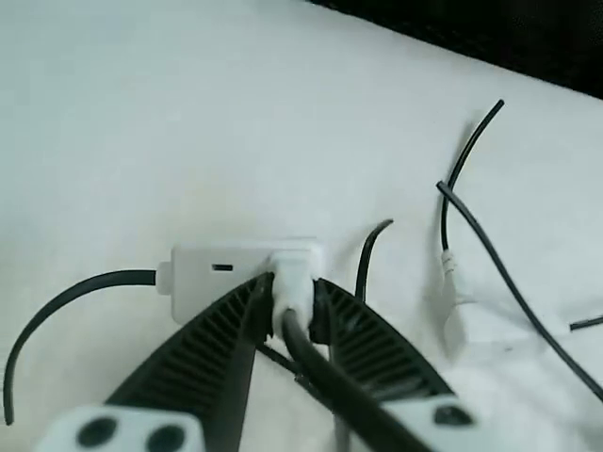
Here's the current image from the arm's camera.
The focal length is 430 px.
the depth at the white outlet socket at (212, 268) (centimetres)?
15.3cm
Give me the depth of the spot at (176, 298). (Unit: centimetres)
15.5cm
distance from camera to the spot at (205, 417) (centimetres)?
7.8cm
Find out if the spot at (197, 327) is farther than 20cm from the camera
No
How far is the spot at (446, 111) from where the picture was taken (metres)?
0.316m
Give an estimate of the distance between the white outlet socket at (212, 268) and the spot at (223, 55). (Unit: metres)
0.270m
